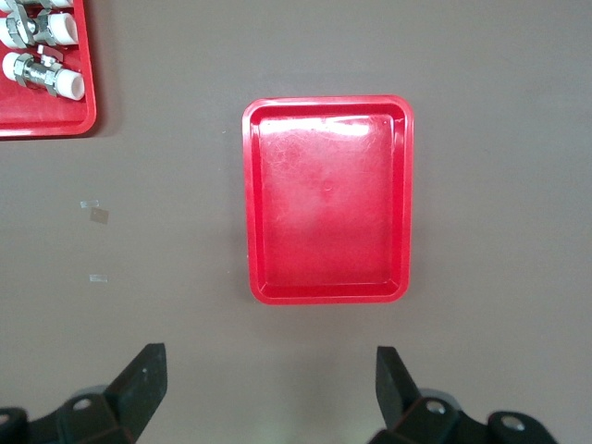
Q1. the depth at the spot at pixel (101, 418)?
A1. 0.101 metres from the camera.

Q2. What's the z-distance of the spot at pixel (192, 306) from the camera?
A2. Roughly 0.633 metres.

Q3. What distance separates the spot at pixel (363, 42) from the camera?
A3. 0.553 metres from the camera.

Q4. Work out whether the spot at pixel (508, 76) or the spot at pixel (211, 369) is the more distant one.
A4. I think the spot at pixel (211, 369).

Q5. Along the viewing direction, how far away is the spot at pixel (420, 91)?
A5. Maybe 0.564 metres.

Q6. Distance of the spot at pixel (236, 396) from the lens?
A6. The camera is 0.663 metres from the spot at pixel (236, 396).

